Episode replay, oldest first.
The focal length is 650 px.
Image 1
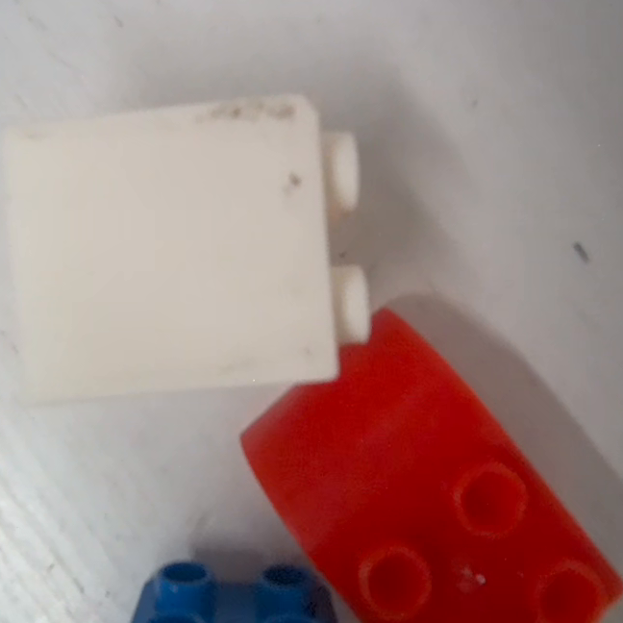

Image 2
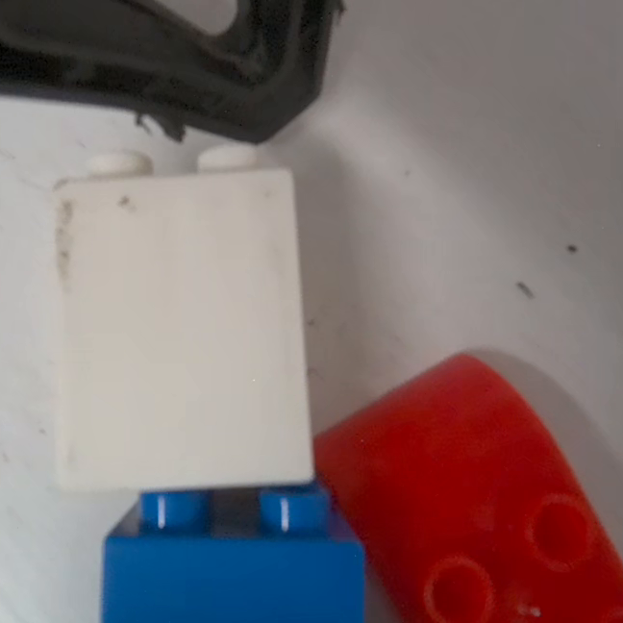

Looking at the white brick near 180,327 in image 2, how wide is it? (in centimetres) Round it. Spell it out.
three centimetres

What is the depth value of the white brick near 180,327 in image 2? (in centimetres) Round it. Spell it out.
nine centimetres

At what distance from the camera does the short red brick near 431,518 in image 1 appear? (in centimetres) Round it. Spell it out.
nine centimetres

